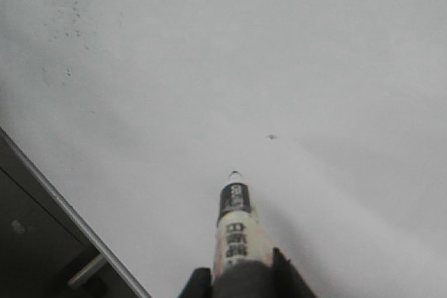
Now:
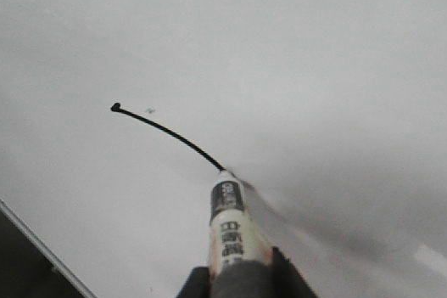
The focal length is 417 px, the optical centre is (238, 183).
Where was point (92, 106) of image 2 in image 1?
[223, 136]
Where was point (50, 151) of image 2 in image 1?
[164, 170]
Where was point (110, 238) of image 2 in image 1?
[203, 250]
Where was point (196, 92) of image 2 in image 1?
[332, 134]
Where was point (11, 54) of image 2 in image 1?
[154, 88]
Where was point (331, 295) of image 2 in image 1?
out of view
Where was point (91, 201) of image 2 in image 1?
[193, 216]
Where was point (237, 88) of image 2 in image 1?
[372, 135]
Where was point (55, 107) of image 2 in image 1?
[184, 134]
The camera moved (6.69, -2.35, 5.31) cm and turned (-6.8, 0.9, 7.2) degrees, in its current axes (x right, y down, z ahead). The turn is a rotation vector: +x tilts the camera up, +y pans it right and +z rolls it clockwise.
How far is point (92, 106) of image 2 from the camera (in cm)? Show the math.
Match in image 1: (223, 136)
Lens distortion: small
Without the rotation = (223, 136) rotated by (6.8, -0.9, -7.2) degrees = (207, 88)
Disparity in x = 207 - 92 = 115 px
Pixels from centre = 207 - 238 = -31 px
Depth = (focal length * move right - pixels from centre * move ahead) / disparity = (417 * 6.69 - (-31) * 5.31) / 115 = (2789.73 - (-164.61)) / 115 = 2954.34 / 115 = 25.7 cm
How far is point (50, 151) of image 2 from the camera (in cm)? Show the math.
Match in image 1: (164, 170)
Lens distortion: small
Without the rotation = (164, 170) rotated by (6.8, -0.9, -7.2) degrees = (152, 130)
Disparity in x = 152 - 50 = 102 px
Pixels from centre = 152 - 238 = -86 px
Depth = (focal length * move right - pixels from centre * move ahead) / disparity = (417 * 6.69 - (-86) * 5.31) / 102 = (2789.73 - (-456.66)) / 102 = 3246.39 / 102 = 31.8 cm
